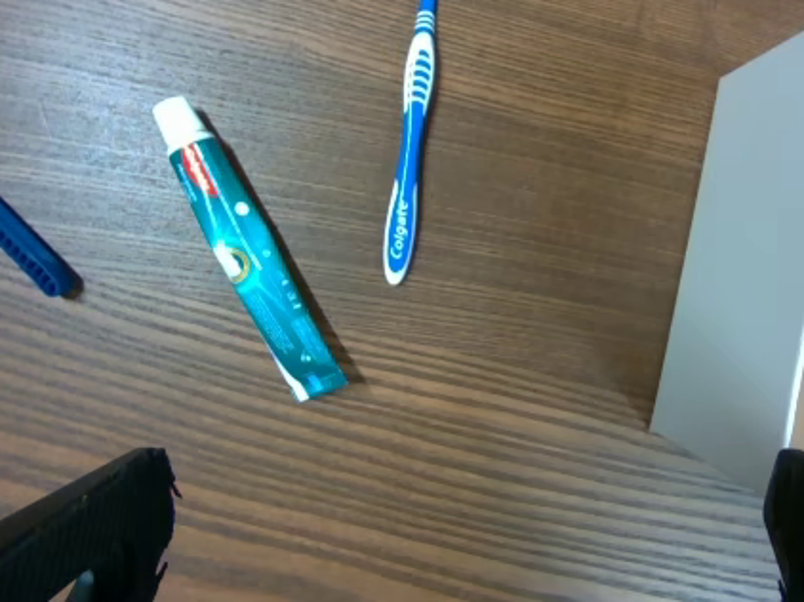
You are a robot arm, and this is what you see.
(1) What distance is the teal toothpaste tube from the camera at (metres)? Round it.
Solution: 0.26 m or so.
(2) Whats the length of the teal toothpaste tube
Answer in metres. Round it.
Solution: Best guess, 0.14 m.
